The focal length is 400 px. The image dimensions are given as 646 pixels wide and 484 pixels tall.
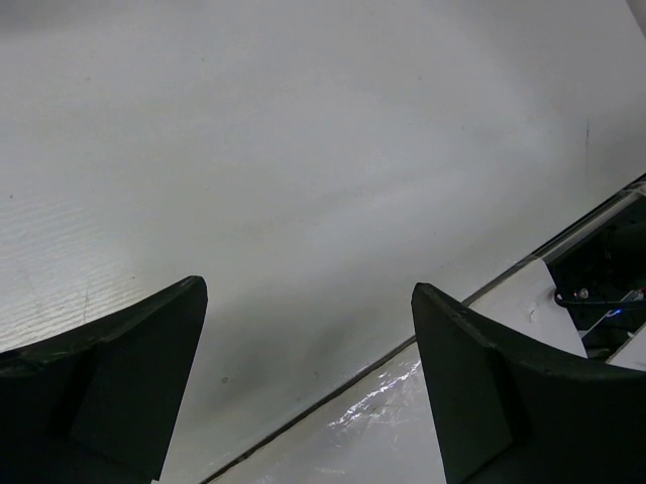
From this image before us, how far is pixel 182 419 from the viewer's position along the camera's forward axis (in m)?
0.234

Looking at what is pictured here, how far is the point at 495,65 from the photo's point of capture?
414 millimetres

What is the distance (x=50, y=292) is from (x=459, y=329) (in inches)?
8.87

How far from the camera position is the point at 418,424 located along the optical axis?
28.9cm

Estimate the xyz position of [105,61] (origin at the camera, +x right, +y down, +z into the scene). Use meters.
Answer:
(-0.145, -0.123, 0.262)

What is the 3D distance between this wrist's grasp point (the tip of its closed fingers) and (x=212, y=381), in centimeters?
13.2

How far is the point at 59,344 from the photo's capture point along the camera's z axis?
8.3 cm

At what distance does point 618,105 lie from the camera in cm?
48.9

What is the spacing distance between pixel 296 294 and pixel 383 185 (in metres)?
0.118

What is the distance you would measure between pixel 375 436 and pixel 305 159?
20.6 centimetres

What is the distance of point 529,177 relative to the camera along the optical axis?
15.59 inches

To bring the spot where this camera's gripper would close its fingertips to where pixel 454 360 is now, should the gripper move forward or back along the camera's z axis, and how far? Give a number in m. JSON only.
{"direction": "back", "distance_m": 0.048}

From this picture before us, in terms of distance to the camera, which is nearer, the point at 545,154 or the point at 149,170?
the point at 149,170

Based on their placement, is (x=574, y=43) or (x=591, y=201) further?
(x=574, y=43)

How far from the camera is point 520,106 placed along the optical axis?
0.415 metres

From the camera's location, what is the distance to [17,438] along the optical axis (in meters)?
0.061

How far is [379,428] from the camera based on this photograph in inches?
10.91

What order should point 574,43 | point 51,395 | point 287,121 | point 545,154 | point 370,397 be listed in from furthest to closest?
point 574,43, point 545,154, point 287,121, point 370,397, point 51,395

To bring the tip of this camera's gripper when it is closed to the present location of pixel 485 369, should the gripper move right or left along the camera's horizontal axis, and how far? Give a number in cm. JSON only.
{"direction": "right", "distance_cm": 4.0}

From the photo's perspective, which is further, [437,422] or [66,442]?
[437,422]

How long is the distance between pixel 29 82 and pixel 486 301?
0.365 m

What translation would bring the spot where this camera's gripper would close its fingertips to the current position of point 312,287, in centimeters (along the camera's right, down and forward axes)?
(-0.2, 1.3, 13.3)

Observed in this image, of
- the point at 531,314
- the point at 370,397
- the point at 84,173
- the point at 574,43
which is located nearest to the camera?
the point at 84,173

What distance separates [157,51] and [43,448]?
0.279 m

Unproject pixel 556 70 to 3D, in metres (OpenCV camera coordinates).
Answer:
(0.271, -0.204, 0.455)

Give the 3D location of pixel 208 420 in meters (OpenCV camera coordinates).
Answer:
(-0.070, 0.106, 0.239)
